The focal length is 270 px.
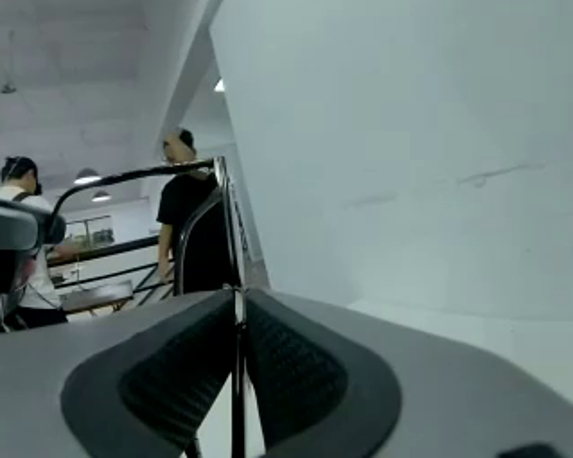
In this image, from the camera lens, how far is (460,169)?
0.501 m

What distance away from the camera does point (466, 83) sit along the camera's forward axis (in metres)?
0.427

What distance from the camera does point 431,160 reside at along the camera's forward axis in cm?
54.5

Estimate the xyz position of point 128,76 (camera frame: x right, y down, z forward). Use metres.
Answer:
(-2.563, -2.408, 3.441)

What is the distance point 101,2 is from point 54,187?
5194 millimetres

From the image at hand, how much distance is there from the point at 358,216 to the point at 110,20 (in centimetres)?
361.7

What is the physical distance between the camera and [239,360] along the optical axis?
4.59 inches

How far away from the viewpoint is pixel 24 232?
140 mm

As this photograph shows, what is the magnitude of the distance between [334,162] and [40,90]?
491.9 centimetres

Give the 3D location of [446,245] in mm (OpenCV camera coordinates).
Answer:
(347, 47, 575)

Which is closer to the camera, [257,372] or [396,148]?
[257,372]

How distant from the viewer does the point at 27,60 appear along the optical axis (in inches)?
85.05

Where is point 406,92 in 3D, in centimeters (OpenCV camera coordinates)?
(27.6, -28.4, 53.2)

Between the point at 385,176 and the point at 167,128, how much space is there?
9.426 ft

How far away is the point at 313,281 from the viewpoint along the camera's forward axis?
104.2 centimetres

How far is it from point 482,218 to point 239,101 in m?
1.055

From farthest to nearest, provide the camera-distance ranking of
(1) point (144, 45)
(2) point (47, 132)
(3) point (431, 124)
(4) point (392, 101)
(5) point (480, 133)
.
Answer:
1. (2) point (47, 132)
2. (1) point (144, 45)
3. (4) point (392, 101)
4. (3) point (431, 124)
5. (5) point (480, 133)

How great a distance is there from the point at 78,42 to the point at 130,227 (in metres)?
3.189

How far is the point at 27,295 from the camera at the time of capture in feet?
3.137

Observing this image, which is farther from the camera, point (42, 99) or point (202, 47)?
point (42, 99)

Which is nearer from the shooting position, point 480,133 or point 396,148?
point 480,133

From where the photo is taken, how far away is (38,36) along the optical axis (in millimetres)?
1898

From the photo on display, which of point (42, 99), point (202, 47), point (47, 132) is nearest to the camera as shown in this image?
point (202, 47)
